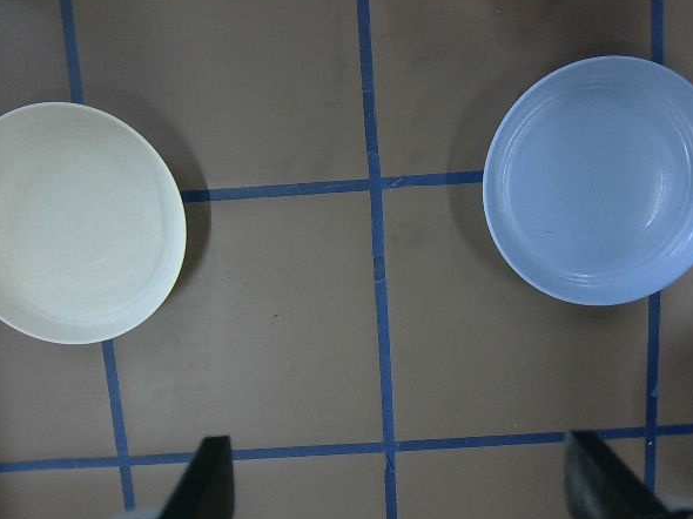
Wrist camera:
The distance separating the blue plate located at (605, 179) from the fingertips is 38 centimeters.
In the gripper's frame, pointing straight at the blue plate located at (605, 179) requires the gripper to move up.
